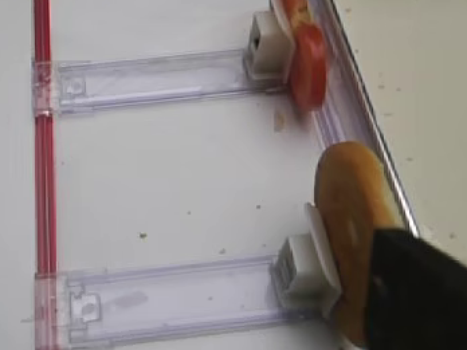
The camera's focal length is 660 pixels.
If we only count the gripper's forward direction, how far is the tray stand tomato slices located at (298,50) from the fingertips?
24.1 centimetres more.
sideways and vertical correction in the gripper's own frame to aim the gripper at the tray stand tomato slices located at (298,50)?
It's 8.8 centimetres right and 2.1 centimetres down in the gripper's frame.
